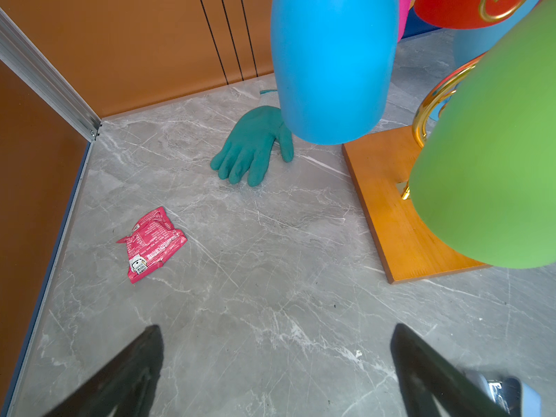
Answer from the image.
Q1. Which object, the spot at (370, 155) or the spot at (423, 238), has more distance to the camera?
A1. spot at (370, 155)

Q2. Which one's nearer, the spot at (431, 275) or the spot at (394, 358)?
A2. spot at (394, 358)

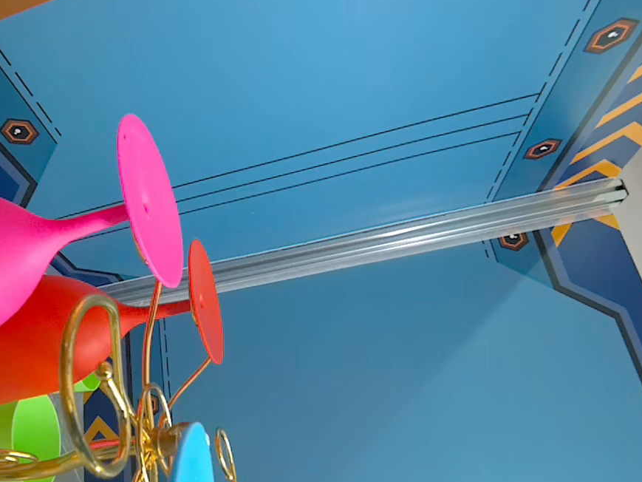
Q3. Which object, the spot at (184, 32) or the spot at (386, 209), has more distance to the camera?
A3. spot at (386, 209)

Q4. Which one's nearer, the spot at (9, 250) or the spot at (227, 307)?
A4. spot at (9, 250)

